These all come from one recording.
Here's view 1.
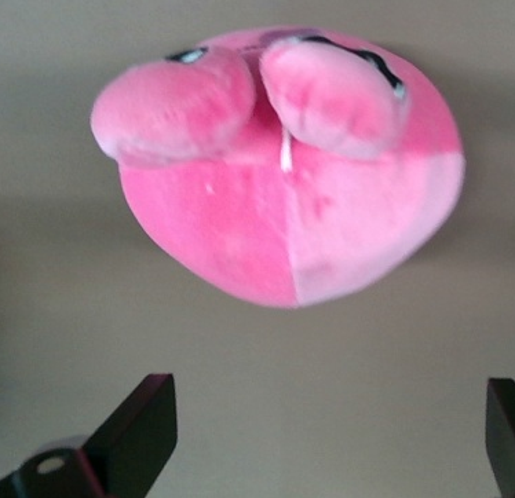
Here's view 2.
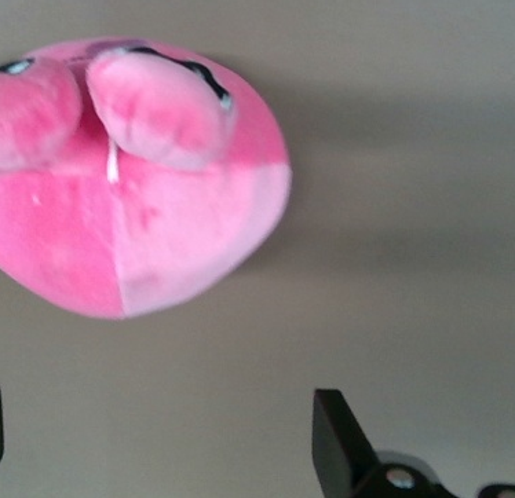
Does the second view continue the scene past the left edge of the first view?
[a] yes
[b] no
b
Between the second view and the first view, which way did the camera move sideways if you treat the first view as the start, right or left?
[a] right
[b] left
a
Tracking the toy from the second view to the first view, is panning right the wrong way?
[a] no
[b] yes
a
